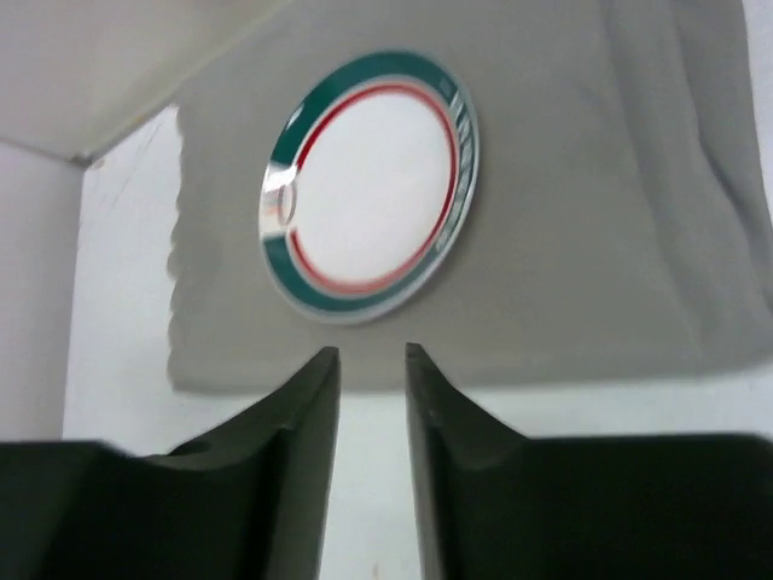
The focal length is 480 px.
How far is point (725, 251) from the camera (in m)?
0.201
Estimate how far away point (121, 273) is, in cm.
59.7
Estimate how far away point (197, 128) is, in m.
0.494
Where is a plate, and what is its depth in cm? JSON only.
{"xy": [371, 172], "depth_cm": 35.0}
